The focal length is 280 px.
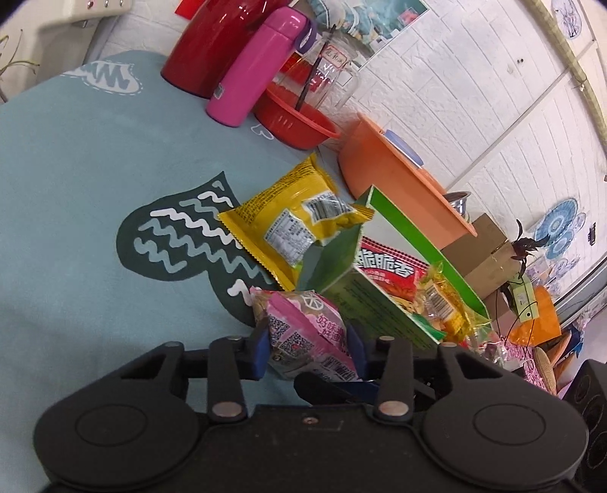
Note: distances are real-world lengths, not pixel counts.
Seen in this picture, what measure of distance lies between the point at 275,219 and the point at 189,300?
88mm

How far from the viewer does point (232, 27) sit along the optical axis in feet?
1.00

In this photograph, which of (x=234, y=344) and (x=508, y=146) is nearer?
(x=234, y=344)

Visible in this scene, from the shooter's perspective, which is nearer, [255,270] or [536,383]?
[255,270]

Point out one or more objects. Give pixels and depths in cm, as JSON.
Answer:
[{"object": "pink snack packet", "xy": [307, 334], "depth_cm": 13.9}, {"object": "green snack box", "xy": [379, 303], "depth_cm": 19.3}, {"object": "orange tub", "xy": [402, 190], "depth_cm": 44.1}, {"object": "yellow snack bag", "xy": [296, 220], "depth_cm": 21.1}]

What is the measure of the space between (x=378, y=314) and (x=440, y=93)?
2.006ft

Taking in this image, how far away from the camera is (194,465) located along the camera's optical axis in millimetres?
41

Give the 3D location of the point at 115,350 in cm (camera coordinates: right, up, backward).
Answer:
(-10.3, -4.7, -11.7)

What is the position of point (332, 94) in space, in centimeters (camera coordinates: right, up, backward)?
(4.4, 33.8, -50.9)

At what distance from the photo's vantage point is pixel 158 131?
0.25 m

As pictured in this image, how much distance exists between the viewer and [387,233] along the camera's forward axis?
380mm

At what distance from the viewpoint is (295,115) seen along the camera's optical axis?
399mm

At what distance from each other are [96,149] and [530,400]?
0.31m

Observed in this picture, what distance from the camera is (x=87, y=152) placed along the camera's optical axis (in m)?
0.17

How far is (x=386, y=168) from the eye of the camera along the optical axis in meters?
0.43

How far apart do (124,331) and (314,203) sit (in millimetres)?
160

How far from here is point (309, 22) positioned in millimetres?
273

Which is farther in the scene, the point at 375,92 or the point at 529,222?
the point at 529,222
